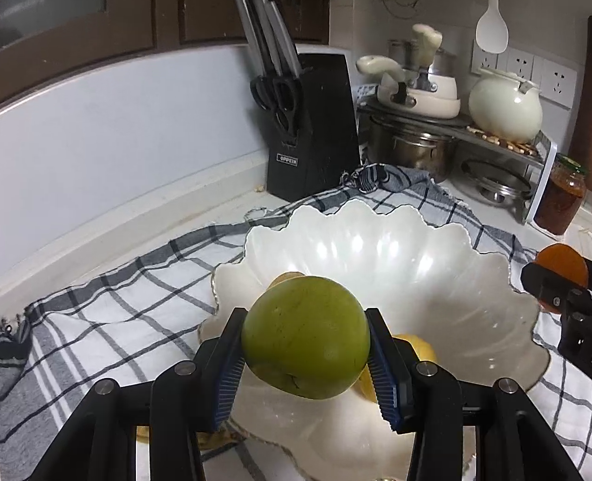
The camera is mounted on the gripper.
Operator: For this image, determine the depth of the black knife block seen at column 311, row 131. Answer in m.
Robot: around 0.379 meters
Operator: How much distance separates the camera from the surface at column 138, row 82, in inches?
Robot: around 11.1 inches
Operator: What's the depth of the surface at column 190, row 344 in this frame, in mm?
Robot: around 246 millimeters
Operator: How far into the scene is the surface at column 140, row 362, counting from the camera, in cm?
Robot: around 22.6 centimeters
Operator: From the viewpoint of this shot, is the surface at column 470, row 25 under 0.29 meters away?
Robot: no
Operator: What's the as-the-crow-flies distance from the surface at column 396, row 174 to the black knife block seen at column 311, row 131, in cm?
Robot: around 19.6 centimeters
